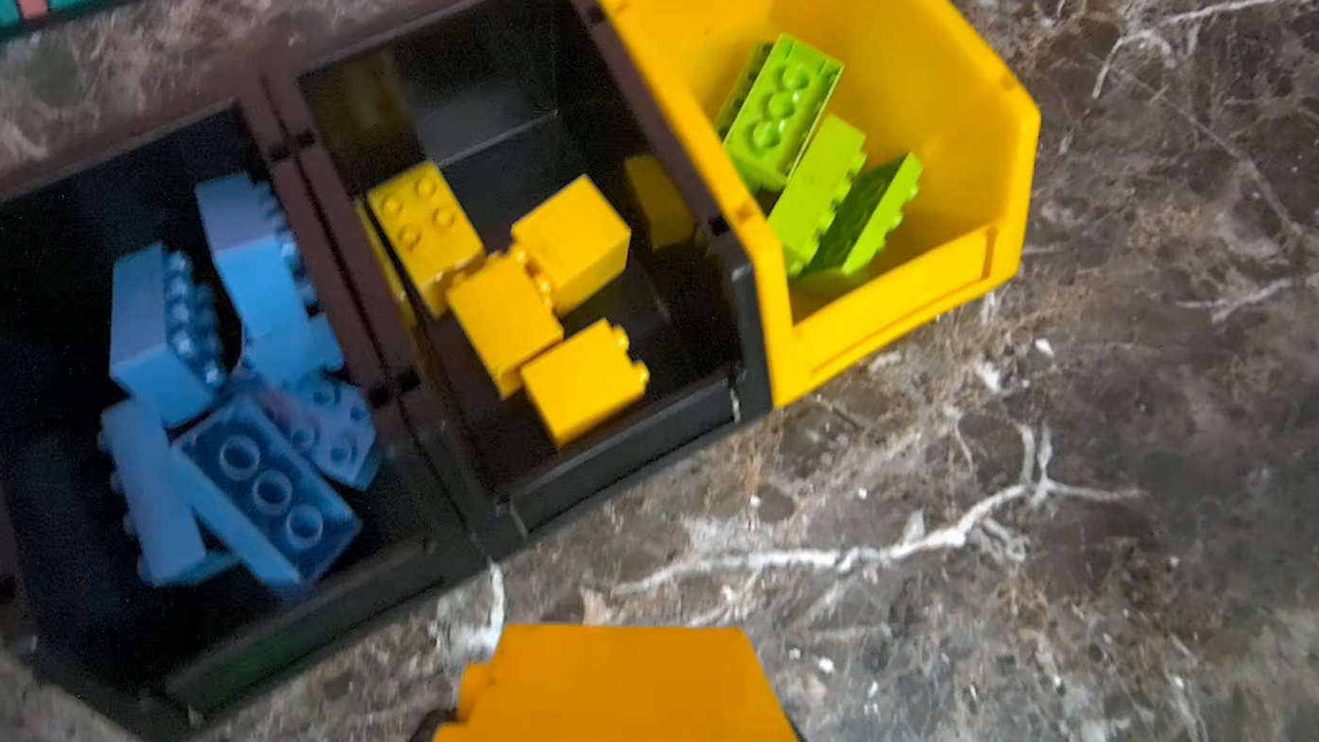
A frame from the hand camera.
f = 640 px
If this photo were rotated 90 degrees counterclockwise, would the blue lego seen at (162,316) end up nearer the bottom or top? Bottom.
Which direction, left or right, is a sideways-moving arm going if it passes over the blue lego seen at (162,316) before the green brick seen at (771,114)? Right.
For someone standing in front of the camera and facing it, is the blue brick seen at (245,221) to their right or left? Right.
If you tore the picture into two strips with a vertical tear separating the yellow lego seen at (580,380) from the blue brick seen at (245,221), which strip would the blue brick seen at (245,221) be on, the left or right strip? Left.
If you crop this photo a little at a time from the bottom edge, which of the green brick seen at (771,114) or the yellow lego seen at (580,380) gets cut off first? The yellow lego.
